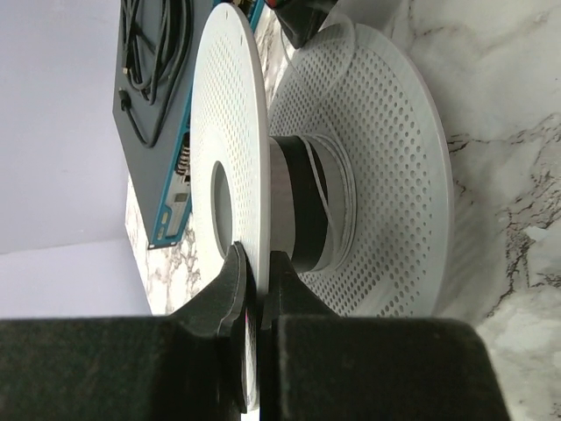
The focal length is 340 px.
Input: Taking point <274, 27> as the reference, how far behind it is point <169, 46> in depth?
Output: It's 43 mm deeper.
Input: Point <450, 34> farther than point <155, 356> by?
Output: by 123 mm
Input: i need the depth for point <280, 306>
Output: Looks like 84 mm.
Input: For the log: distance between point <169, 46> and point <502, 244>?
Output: Around 302 mm, point to point.
